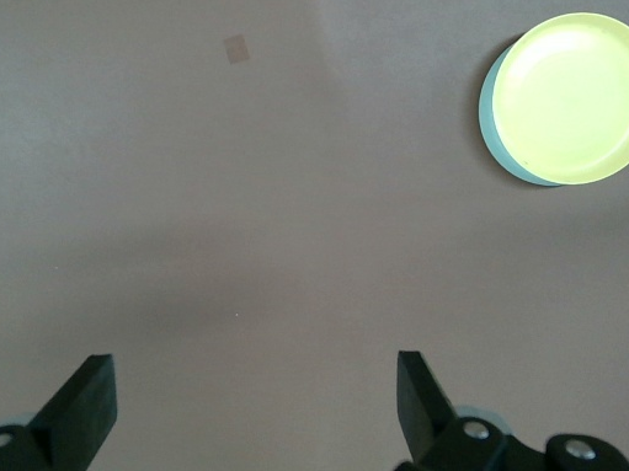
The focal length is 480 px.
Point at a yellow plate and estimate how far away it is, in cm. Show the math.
Position in the image: (576, 98)
Endpoints: (519, 39), (626, 167)
Size in the image = √((626 − 519)² + (167 − 39)²) = 167 px
Real size ≈ 18.6 cm
Depth = focal length × real size / size in the image = 480 × 18.6 / 167 = 53.5 cm
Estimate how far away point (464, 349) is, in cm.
58.6
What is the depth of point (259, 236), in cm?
57.2
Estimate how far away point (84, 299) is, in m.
0.59
